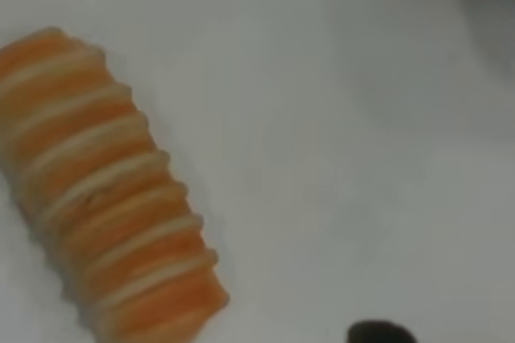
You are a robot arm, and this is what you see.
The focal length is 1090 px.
Query: How far should the jaws open to grab the bread?
Options: 9.1 centimeters | 17.9 centimeters | 12.8 centimeters | 6.5 centimeters
Result: 6.5 centimeters
Query: How long is the bread in reality?
Options: 27.7 centimeters | 14.7 centimeters | 7.8 centimeters | 4.2 centimeters
Result: 14.7 centimeters
